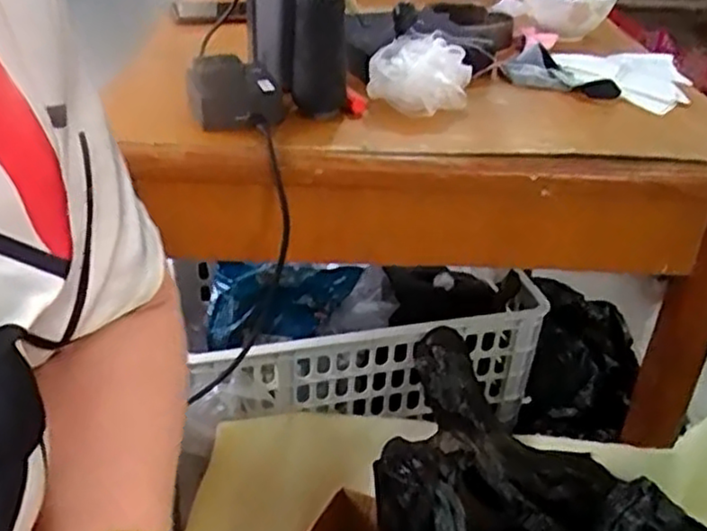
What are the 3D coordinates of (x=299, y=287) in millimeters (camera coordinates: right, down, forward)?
(-72, 29, 949)

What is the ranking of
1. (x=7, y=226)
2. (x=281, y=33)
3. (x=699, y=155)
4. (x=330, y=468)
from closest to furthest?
1. (x=7, y=226)
2. (x=699, y=155)
3. (x=281, y=33)
4. (x=330, y=468)

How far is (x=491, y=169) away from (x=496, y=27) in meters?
0.37

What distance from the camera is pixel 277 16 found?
67.3 centimetres

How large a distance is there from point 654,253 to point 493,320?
30.6 centimetres

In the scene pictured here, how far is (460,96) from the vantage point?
675 mm

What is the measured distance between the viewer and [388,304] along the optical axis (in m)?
0.97

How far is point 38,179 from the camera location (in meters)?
0.24

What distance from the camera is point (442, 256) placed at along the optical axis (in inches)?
25.34

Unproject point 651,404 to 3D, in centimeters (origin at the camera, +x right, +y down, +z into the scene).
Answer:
(31.1, 14.5, 75.2)

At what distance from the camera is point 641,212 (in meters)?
0.61

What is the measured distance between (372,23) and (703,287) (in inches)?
17.26

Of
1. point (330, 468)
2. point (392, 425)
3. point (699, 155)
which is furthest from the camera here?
point (392, 425)

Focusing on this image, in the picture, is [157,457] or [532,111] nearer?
[157,457]

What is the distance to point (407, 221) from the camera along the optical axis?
0.62 m

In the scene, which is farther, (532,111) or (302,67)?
(532,111)

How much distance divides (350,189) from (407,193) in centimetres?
4.9

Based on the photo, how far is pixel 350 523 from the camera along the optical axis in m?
0.78

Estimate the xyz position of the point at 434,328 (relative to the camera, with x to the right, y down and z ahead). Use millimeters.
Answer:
(100, 79, 893)

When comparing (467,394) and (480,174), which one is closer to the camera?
(480,174)

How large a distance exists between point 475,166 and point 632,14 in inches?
34.82

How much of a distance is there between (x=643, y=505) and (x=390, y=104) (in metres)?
0.45

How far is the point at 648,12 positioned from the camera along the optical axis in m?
1.27
